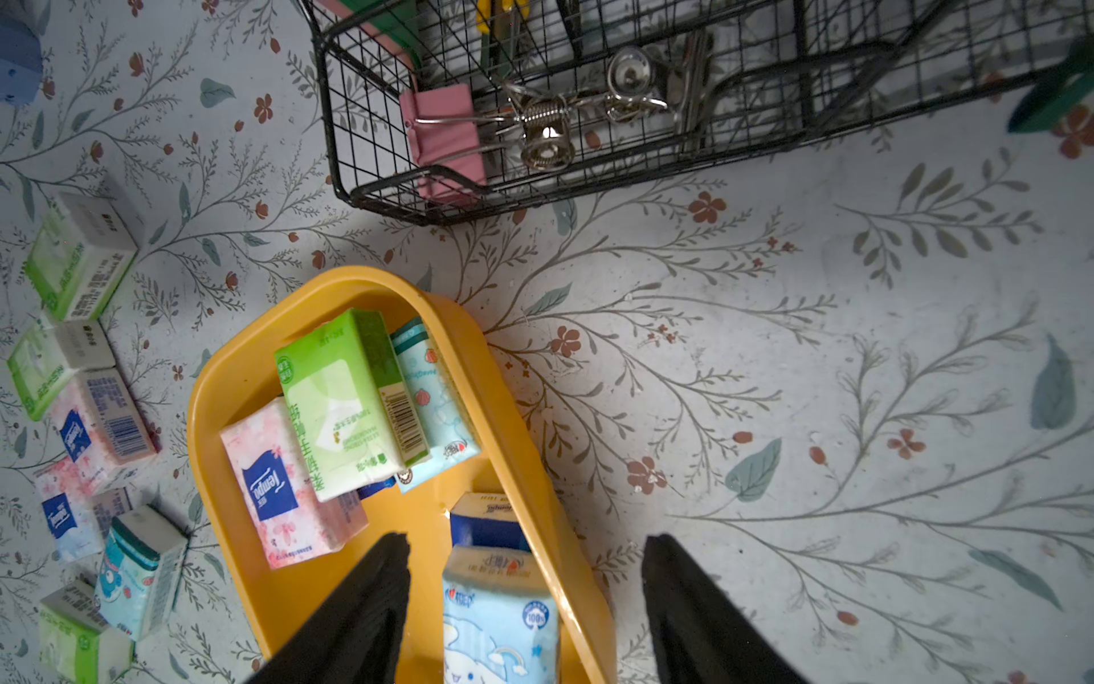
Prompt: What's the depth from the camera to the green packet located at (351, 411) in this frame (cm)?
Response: 17.8

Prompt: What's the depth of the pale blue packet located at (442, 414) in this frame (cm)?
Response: 20.1

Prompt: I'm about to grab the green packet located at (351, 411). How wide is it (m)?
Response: 0.056

